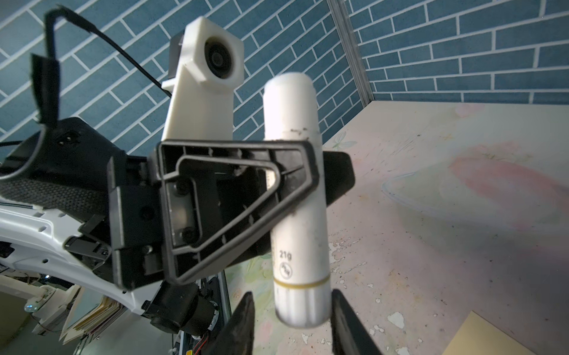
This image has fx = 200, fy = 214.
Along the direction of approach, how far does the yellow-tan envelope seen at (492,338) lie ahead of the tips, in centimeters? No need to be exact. 6 centimeters
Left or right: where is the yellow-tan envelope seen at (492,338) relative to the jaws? Right
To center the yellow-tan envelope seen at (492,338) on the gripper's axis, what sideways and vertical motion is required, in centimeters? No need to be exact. Right by 23 centimeters, then down by 15 centimeters
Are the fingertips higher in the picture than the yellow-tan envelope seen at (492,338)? Yes
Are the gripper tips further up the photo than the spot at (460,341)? Yes
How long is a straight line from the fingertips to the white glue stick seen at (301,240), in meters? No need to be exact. 0.04 meters
